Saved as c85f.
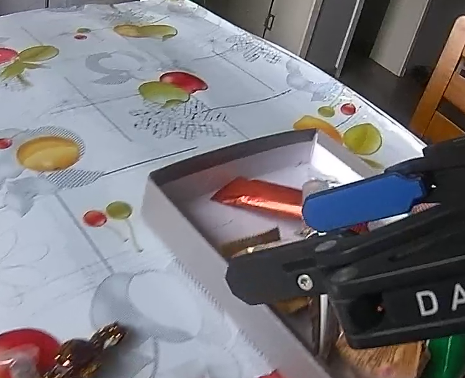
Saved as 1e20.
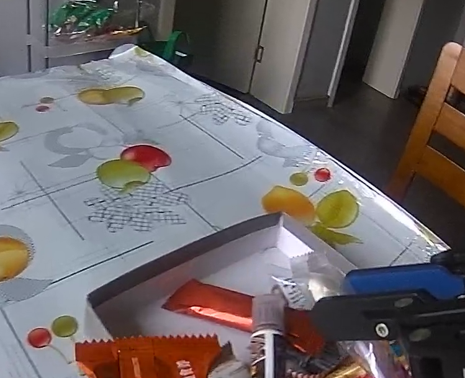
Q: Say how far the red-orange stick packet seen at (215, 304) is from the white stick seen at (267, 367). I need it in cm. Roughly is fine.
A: 7 cm
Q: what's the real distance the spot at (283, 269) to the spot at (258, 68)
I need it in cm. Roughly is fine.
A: 237 cm
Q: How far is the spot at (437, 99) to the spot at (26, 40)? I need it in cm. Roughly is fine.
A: 123 cm
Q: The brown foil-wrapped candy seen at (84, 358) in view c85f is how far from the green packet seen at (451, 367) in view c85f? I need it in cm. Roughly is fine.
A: 22 cm
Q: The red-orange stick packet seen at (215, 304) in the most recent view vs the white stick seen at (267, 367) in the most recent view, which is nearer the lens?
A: the white stick
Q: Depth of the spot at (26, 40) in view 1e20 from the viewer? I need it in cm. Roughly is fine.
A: 138 cm
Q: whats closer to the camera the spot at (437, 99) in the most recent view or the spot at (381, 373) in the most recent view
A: the spot at (381, 373) in the most recent view
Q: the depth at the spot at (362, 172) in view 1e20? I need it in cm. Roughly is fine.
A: 221 cm
